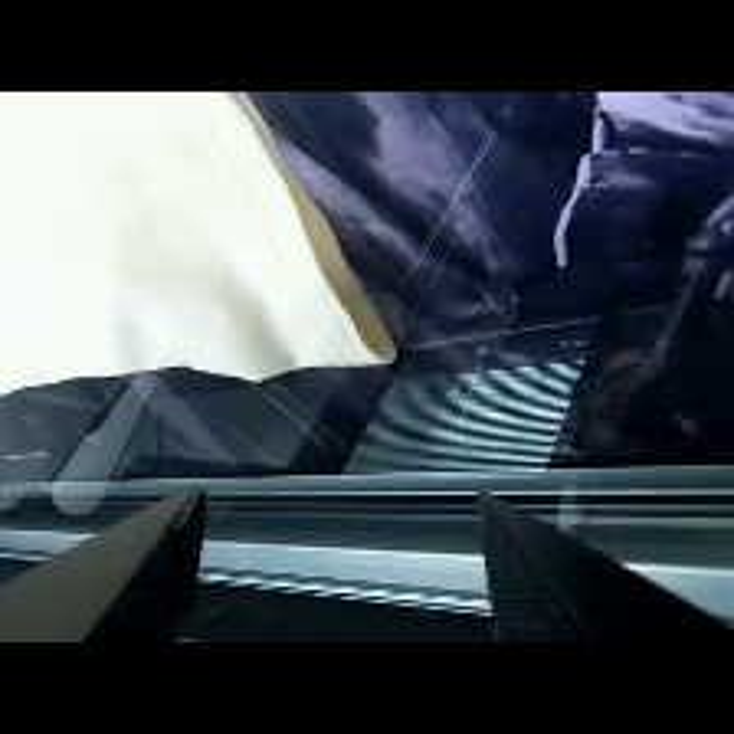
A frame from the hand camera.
- the point at (x=643, y=227) depth value: 176 mm.
- the point at (x=168, y=444) depth value: 354 mm.
- the point at (x=267, y=601) depth value: 411 mm.
- the point at (x=355, y=519) depth value: 330 mm.
- the point at (x=506, y=149) depth value: 177 mm.
